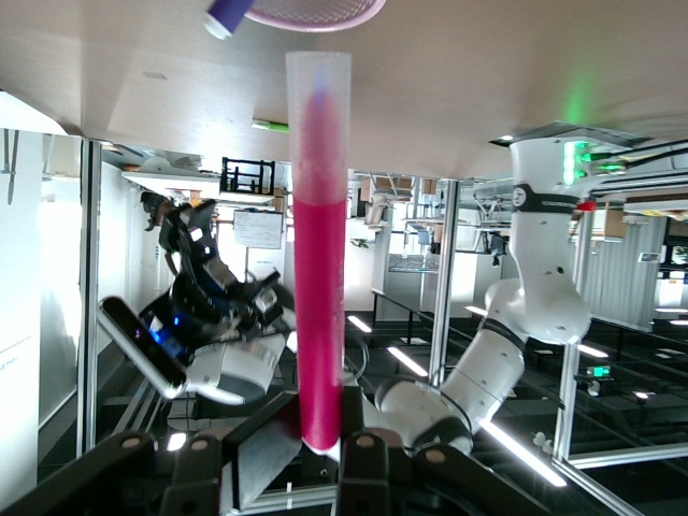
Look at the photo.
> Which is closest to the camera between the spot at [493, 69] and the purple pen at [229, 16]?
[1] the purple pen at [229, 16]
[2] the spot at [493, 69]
[1]
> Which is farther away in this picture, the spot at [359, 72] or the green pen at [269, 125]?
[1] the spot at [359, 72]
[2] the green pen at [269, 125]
[2]
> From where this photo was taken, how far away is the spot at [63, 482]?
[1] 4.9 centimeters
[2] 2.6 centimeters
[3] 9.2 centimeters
[3]
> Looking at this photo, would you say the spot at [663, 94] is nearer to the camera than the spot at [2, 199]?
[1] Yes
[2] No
[1]
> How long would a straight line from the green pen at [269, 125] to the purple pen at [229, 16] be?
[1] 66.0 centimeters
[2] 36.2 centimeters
[1]
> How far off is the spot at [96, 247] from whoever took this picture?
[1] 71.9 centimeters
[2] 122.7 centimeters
[2]
